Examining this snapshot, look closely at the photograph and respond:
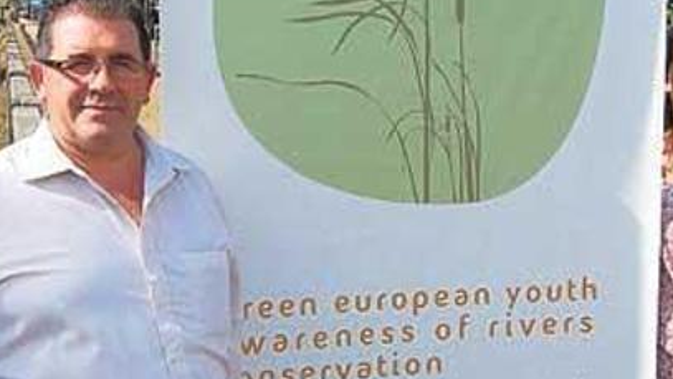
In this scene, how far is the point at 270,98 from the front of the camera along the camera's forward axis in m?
2.85

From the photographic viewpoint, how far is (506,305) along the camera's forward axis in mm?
3075

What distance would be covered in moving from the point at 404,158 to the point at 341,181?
15cm

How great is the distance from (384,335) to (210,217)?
2.13ft

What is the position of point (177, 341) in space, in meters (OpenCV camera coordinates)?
(-0.26, 0.25, 2.35)

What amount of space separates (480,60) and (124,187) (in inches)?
36.9

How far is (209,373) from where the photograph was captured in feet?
7.88

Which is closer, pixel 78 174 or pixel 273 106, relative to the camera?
pixel 78 174

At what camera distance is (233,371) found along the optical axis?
8.42 ft

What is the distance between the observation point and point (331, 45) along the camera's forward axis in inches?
114

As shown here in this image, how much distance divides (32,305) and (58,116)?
0.32 metres

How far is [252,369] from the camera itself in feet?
9.51

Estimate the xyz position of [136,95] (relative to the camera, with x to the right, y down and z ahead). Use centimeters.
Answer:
(-34, -16, 242)

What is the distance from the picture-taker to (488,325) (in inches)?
121

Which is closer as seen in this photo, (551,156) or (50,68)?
(50,68)

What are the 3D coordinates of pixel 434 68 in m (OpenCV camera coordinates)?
(0.20, -0.25, 2.99)

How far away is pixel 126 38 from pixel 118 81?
0.08 metres

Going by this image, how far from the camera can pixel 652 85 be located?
3.11m

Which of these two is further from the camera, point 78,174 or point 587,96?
point 587,96

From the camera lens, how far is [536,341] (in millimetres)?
3107

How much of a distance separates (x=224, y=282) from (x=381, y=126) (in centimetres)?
64
